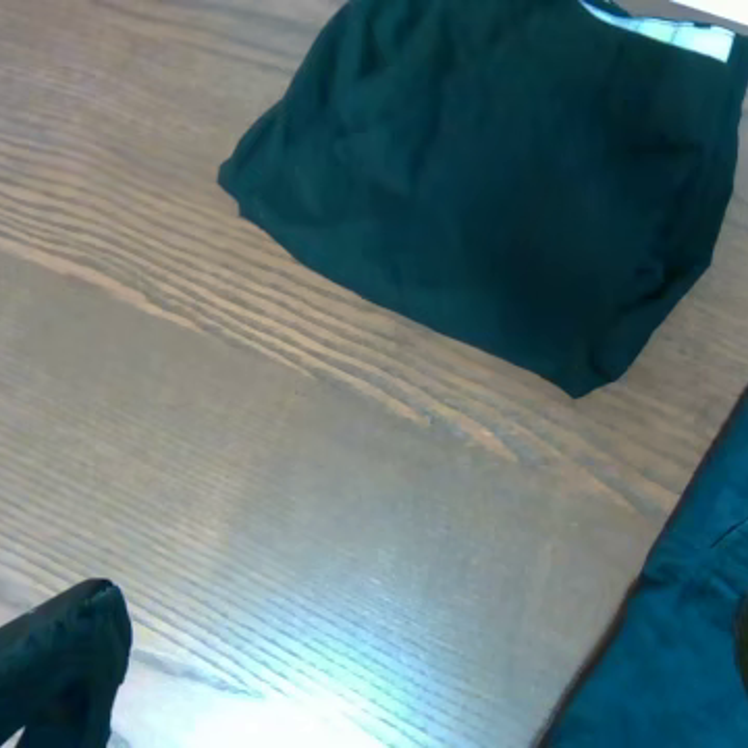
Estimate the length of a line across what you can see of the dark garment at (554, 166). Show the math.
Physical size ≈ 28.1 cm
Endpoints: (310, 52), (713, 240)
Apparent size = √((713 − 310)² + (240 − 52)²) = 445 px
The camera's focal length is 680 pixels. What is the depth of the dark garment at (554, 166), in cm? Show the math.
Distance = focal length × physical size ÷ apparent size = 680 × 28.1 ÷ 445 = 42.9 cm
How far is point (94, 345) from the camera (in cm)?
43.8
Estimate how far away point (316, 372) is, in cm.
42.8
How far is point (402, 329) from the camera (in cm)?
43.3
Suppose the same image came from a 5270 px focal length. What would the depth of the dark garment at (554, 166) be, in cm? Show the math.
Distance = focal length × physical size ÷ apparent size = 5270 × 28.1 ÷ 445 = 332.8 cm
